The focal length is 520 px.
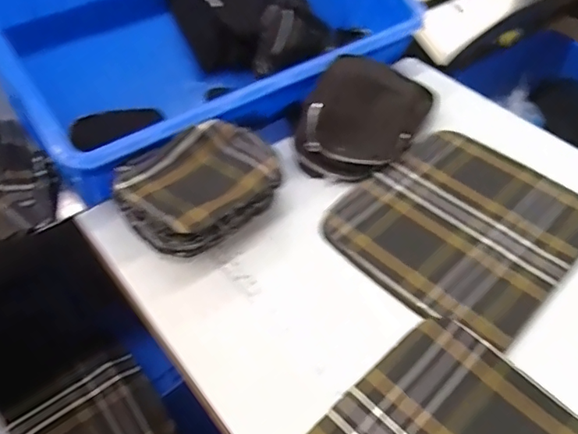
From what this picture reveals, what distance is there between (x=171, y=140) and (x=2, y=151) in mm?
283

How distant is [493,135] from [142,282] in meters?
0.469

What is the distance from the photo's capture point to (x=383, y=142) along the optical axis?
0.607 metres

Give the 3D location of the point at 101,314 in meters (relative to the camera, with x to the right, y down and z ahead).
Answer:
(-0.277, 0.145, 0.787)

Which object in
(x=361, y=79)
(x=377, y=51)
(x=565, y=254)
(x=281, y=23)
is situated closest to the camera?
(x=565, y=254)

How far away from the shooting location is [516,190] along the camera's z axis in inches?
22.82

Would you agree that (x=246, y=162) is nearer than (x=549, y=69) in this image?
Yes

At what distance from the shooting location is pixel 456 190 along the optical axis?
0.582m

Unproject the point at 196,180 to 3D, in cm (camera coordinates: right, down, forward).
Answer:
(-9.6, -3.8, 54.6)

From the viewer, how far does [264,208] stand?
1.895ft

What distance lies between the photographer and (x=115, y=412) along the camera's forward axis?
2.095 ft

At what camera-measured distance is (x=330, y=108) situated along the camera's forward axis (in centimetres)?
61.3

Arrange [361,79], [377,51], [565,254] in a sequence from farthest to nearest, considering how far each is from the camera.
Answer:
1. [377,51]
2. [361,79]
3. [565,254]

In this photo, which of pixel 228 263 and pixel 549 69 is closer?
pixel 228 263

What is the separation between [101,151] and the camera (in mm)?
531

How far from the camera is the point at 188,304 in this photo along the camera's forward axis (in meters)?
0.506

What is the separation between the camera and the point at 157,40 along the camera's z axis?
88.8cm

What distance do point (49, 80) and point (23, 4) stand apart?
4.60 inches

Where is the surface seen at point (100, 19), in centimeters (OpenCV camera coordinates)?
(-31.5, -33.0, 88.6)

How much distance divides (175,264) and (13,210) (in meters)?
0.241

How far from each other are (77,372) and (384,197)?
45.6 cm

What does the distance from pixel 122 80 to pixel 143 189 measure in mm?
461
